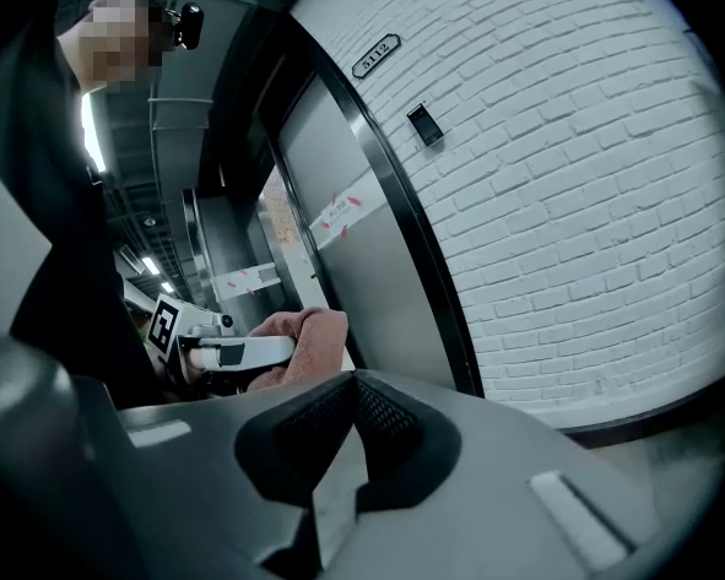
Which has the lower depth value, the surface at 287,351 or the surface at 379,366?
The surface at 287,351 is closer.
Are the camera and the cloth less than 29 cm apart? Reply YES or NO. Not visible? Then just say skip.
YES
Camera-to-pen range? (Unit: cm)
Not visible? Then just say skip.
skip
